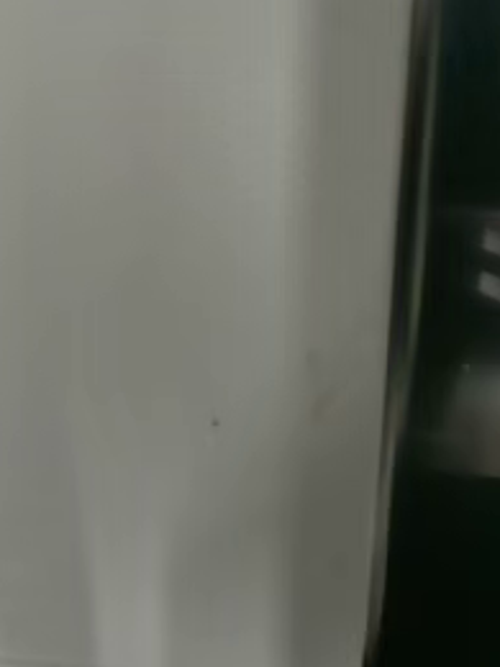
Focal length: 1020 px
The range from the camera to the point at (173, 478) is 107 millimetres.
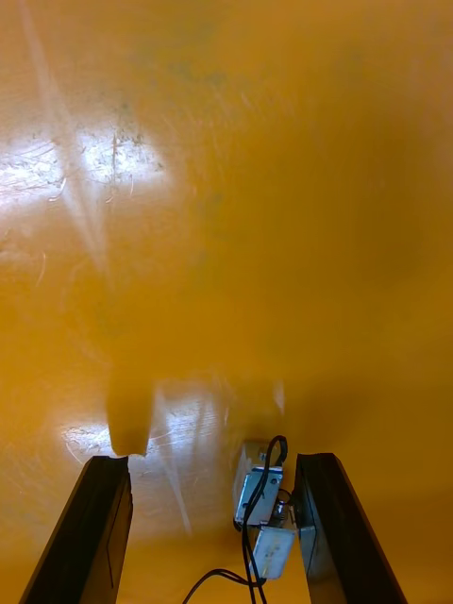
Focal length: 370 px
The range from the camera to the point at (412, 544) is 123 millimetres.
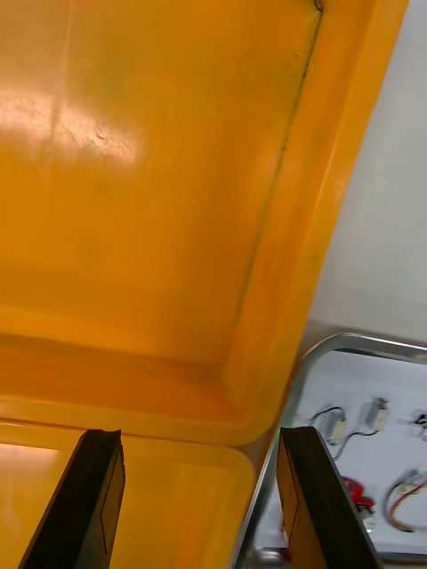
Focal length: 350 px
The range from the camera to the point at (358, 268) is 277 millimetres.
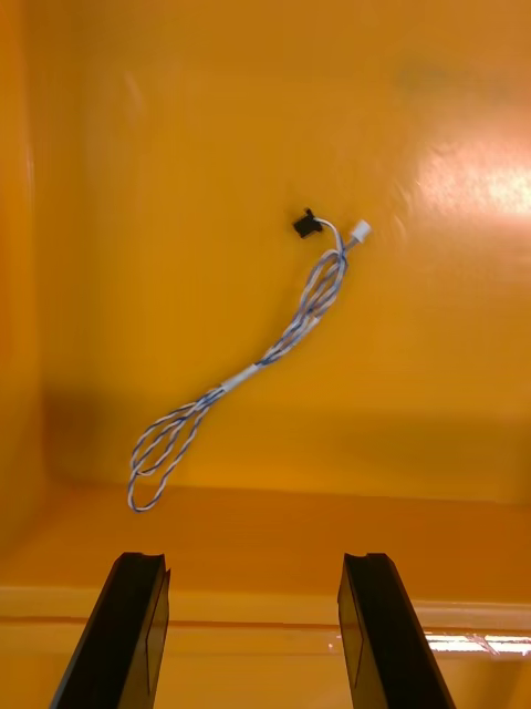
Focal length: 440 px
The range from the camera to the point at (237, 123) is 186 millimetres.
